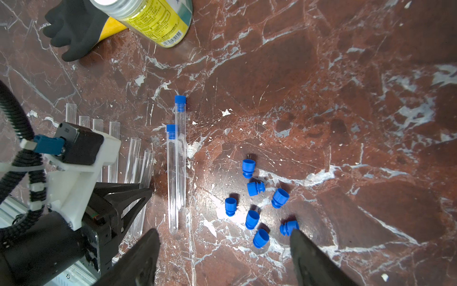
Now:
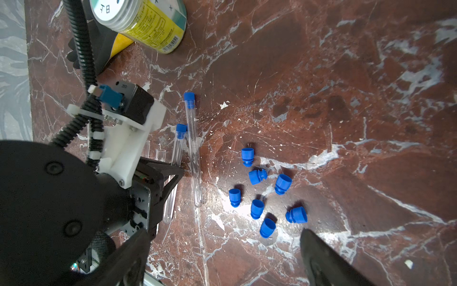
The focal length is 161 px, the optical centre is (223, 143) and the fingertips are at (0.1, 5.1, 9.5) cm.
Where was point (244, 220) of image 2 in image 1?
[238, 228]
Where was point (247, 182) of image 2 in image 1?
[244, 192]
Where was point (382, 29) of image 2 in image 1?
[388, 63]
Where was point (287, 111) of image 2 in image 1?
[290, 128]
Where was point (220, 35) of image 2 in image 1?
[227, 38]
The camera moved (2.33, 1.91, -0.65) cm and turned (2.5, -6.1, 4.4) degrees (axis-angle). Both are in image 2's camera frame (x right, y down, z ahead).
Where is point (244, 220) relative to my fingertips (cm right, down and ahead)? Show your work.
Same point in image 1: (238, 228)
Lens distortion: small
With the camera's turn undone = (238, 228) rotated by (-2.5, 6.1, -4.4) degrees = (263, 237)
Disparity in x = 263 − 244 = 19 px
Pixels from centre = 263 − 223 = 40 px
Depth = (focal length × move right − pixels from centre × move ahead) ÷ disparity = (161 × 2.33 − 40 × (-0.65)) ÷ 19 = (375.13 − (-26)) ÷ 19 = 401.13 ÷ 19 = 21.1 cm
Right of the camera ≈ 2.9 cm
Down from the camera ≈ 9.3 cm
From the fingertips = (right, down, depth) − fingertips = (2.9, 9.3, 21.1) − (0.1, 5.1, 9.5) = (2.8, 4.2, 11.6) cm
Would closing now pinch that exact spot? no
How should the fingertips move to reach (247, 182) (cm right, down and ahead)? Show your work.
Same point in image 1: (244, 192)
Lens distortion: small
With the camera's turn undone = (244, 192) rotated by (-2.5, 6.1, -4.4) degrees = (266, 198)
Disparity in x = 266 − 247 = 19 px
Pixels from centre = 266 − 223 = 43 px
Depth = (focal length × move right − pixels from centre × move ahead) ÷ disparity = (161 × 2.33 − 43 × (-0.65)) ÷ 19 = (375.13 − (-27.95)) ÷ 19 = 403.08 ÷ 19 = 21.2 cm
Right of the camera ≈ 3.2 cm
Down from the camera ≈ 4.7 cm
From the fingertips = (right, down, depth) − fingertips = (3.2, 4.7, 21.2) − (0.1, 5.1, 9.5) = (3.1, -0.4, 11.7) cm
Would closing now pinch that exact spot? no
